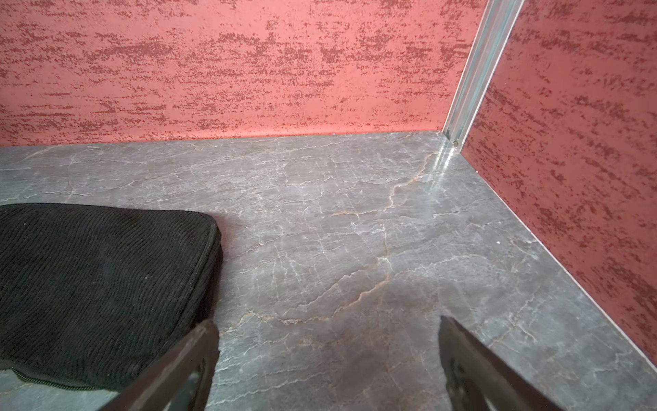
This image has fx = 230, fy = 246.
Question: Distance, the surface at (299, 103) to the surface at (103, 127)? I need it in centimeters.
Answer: 34.9 centimetres

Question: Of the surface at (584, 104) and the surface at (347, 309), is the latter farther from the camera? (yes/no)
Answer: no

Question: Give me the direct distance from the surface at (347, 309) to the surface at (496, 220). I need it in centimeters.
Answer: 21.1 centimetres

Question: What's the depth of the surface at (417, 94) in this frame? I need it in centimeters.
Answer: 42.6 centimetres

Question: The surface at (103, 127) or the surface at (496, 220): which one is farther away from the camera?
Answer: the surface at (103, 127)

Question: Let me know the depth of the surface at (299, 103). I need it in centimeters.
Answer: 41.5 centimetres

